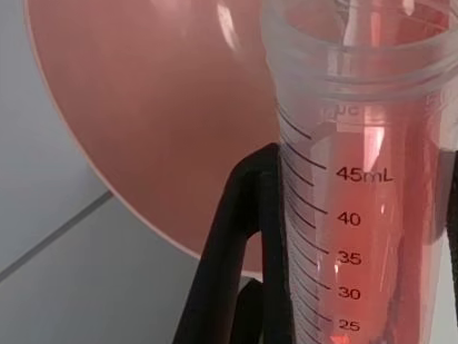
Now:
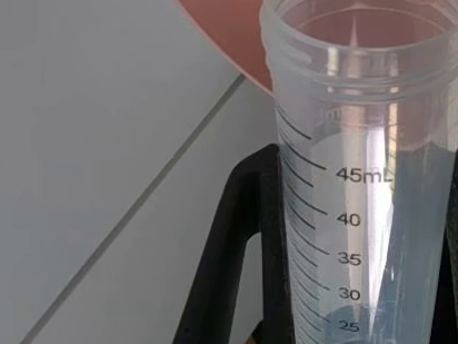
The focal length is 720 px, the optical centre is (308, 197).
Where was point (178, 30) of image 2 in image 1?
[41, 137]
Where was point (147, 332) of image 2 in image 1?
out of view
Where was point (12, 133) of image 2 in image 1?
out of view
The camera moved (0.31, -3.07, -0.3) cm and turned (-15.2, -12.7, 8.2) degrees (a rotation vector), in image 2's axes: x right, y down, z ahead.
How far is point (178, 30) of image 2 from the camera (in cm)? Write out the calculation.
Match in image 1: (41, 137)
Lens distortion: small
Corrected for the turn = (41, 137) rotated by (15.2, 12.7, -8.2) degrees = (183, -27)
Parallax in y = -27 - 30 = -57 px
Pixels from centre = -27 - 197 = -224 px
Depth = (focal length * move down - pixels from centre * move ahead) / parallax = (720 * (-3.07) - (-224) * (-0.3)) / (-57) = (-2210.4 - 67.2) / (-57) = -2277.6 / (-57) = 40.0 cm
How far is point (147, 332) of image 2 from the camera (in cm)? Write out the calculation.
Match in image 1: out of view, so can't triangulate
Depth: about 51.9 cm
